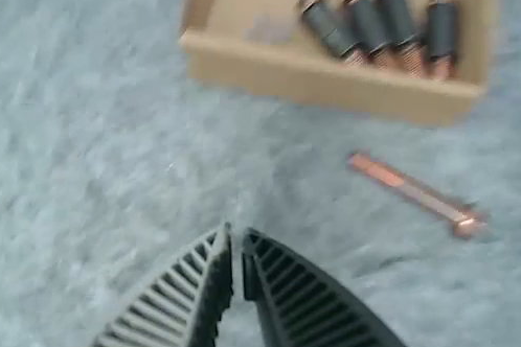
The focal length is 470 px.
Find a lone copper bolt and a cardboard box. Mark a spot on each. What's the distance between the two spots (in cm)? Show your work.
Lone copper bolt: pixel (414, 195), depth ≈ 22.8 cm
Cardboard box: pixel (267, 77), depth ≈ 22.9 cm
Difference in the image plane ≈ 9.1 cm
Depth difference = 22.9 − 22.8 = 0.1 cm
Distance = √(difference in the image plane² + depth difference²) = √(9.1² + 0.1²) = 9.1 cm
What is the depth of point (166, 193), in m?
0.23
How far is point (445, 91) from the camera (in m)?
0.21
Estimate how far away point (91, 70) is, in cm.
24.3
